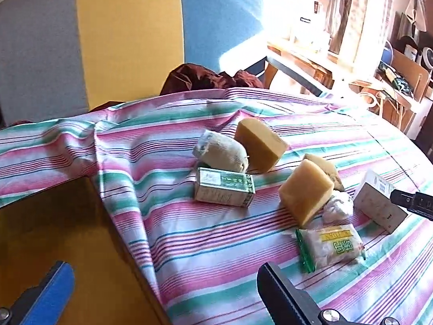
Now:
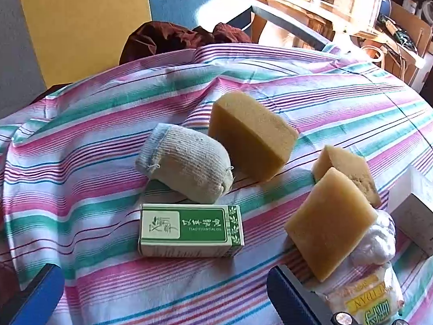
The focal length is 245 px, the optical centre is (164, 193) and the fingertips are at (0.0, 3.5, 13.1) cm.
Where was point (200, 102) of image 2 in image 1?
[227, 124]
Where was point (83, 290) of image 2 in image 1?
[157, 216]
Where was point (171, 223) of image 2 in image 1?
[216, 177]
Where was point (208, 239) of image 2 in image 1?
[236, 188]
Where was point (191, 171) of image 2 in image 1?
[226, 155]
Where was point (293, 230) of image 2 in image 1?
[283, 191]
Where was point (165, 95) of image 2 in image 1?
[205, 117]
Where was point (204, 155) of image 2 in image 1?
[233, 148]
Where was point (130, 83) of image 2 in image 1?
[181, 106]
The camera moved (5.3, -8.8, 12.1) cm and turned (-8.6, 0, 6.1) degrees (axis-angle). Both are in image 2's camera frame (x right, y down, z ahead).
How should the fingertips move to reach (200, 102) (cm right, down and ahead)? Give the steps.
Same point in image 1: (227, 124)
Lens distortion: small
With the camera's turn undone = (227, 124) rotated by (8.6, 0, -6.1) degrees = (221, 75)
Parallax in y = 75 - 102 = -27 px
Pixels from centre = 75 - 193 = -118 px
Depth = (focal length * move down - pixels from centre * move ahead) / parallax = (245 * (-8.8) - (-118) * 12.1) / (-27) = (-2156 - (-1427.8)) / (-27) = -728.2 / (-27) = 27.0 cm
Right of the camera ≈ 4.2 cm
Down from the camera ≈ -10.7 cm
Offset = (right, down, depth) - fingertips = (4.2, -10.7, 27.0) - (0.0, 3.5, 13.1) = (4.2, -14.2, 13.9) cm
Between the fingers? no
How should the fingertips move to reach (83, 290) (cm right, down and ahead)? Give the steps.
Same point in image 1: (157, 216)
Lens distortion: too large to triangulate
Estimated depth ≈ 16.6 cm
Right of the camera ≈ -6.0 cm
Down from the camera ≈ 7.2 cm
Offset = (right, down, depth) - fingertips = (-6.0, 7.2, 16.6) - (0.0, 3.5, 13.1) = (-6.0, 3.7, 3.5) cm
Between the fingers? no
